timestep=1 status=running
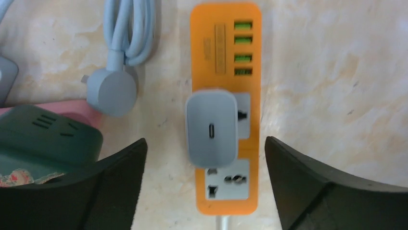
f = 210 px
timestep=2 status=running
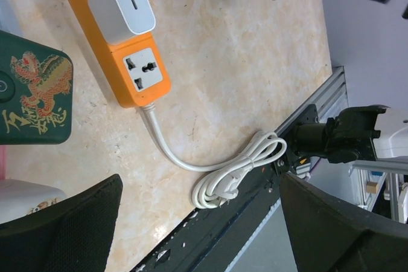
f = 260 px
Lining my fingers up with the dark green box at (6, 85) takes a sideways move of ten centimetres left.
